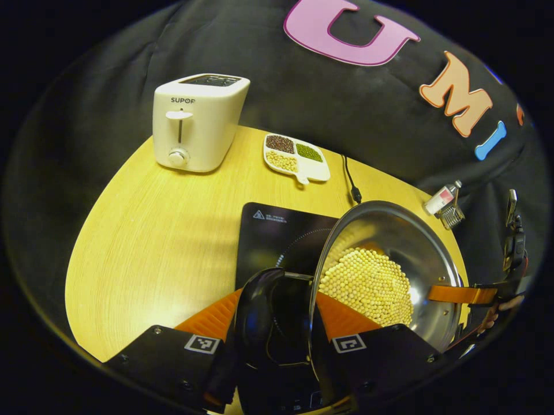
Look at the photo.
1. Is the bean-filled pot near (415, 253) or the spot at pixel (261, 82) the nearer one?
the bean-filled pot near (415, 253)
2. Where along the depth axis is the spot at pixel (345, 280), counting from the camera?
around 17.9 centimeters
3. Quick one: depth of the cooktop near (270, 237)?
around 21.2 centimeters
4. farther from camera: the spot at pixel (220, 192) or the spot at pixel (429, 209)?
the spot at pixel (429, 209)
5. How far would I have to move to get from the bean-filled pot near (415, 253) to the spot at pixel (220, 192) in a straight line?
around 31.7 centimeters
